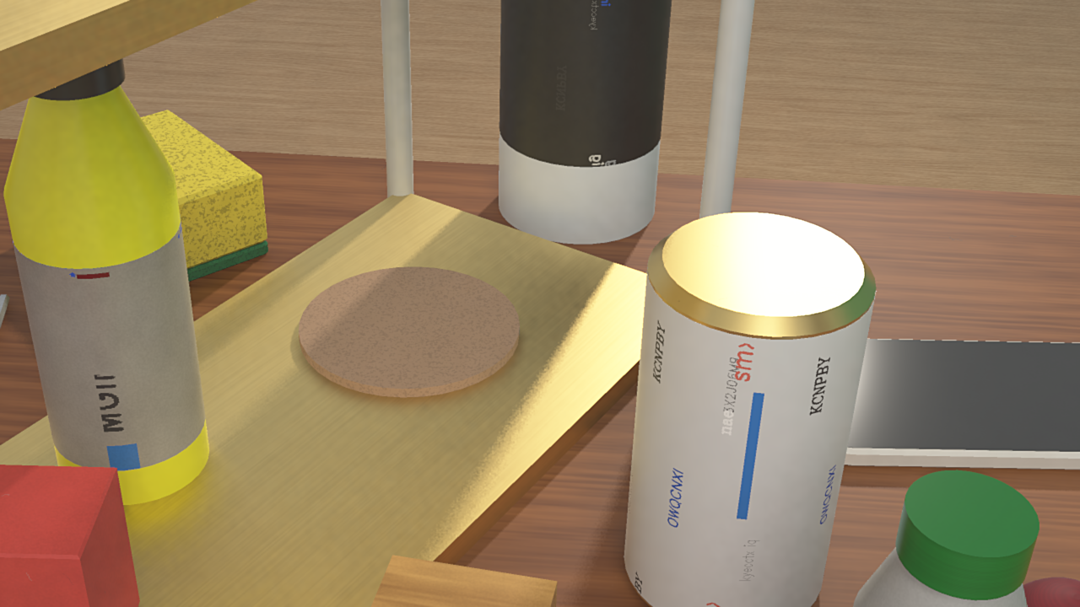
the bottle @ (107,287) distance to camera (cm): 43.4
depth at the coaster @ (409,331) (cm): 56.6
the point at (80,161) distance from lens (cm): 41.8
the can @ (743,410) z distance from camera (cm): 39.9
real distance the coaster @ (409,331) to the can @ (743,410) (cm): 20.1
